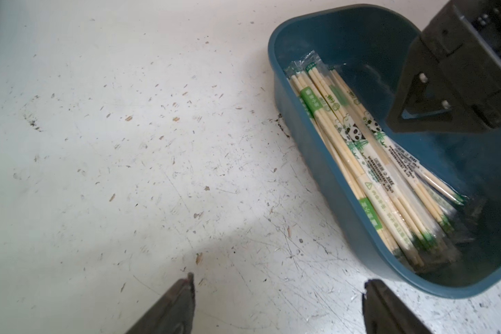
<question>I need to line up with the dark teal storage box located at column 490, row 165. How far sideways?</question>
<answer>Right by 19.5 cm</answer>
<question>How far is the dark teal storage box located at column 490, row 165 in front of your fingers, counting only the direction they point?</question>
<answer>Approx. 12.6 cm</answer>
